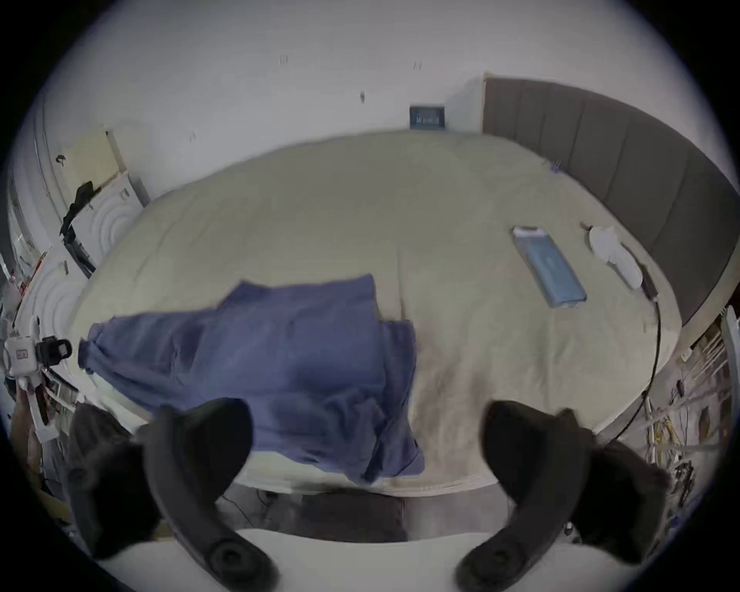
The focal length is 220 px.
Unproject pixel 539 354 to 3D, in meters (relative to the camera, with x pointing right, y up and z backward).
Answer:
(0.178, -0.061, -0.181)

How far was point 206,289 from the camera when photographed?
0.295 meters

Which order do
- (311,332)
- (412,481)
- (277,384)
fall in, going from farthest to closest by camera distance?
(311,332) > (277,384) > (412,481)

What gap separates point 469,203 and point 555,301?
0.762 feet

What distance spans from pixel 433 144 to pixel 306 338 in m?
0.786

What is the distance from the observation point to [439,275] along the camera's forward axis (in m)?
0.260

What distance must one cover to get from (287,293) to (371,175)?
37.6cm

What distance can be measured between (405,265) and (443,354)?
0.407 feet

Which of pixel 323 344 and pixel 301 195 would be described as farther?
pixel 301 195

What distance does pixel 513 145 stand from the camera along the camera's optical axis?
22.34 inches

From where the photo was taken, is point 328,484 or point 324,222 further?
point 324,222

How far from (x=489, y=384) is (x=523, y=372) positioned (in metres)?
0.041

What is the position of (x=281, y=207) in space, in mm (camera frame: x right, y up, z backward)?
(-197, 197, -435)

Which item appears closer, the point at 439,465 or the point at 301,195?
the point at 439,465

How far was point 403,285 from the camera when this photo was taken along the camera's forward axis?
10.08 inches

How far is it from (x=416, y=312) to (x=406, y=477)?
6.33 inches

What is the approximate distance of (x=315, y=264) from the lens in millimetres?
296

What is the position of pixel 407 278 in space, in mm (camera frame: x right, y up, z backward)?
(45, 21, -262)

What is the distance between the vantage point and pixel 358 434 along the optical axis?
0.145 meters

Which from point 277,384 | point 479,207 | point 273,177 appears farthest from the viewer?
point 273,177

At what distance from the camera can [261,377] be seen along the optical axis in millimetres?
184

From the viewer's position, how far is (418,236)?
30.8 cm

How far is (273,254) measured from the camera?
32.4cm
